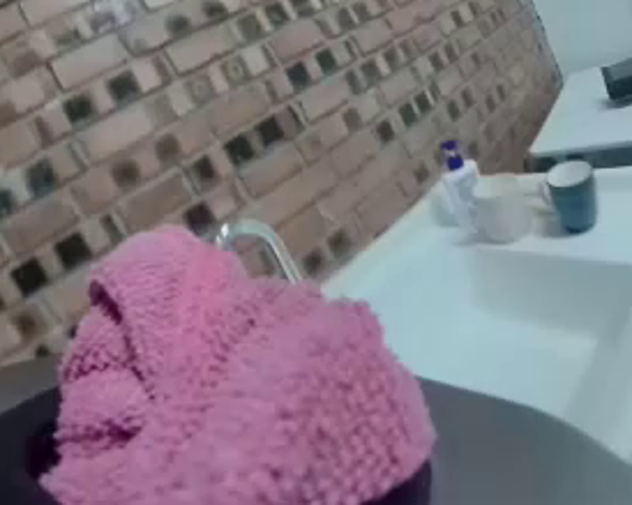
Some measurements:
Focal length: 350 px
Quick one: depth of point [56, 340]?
44.0 cm.
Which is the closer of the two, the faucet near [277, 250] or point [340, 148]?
The faucet near [277, 250].
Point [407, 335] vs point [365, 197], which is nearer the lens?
Point [407, 335].
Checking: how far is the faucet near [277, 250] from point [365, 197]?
26.0 cm.
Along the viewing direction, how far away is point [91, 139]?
41.5 cm.
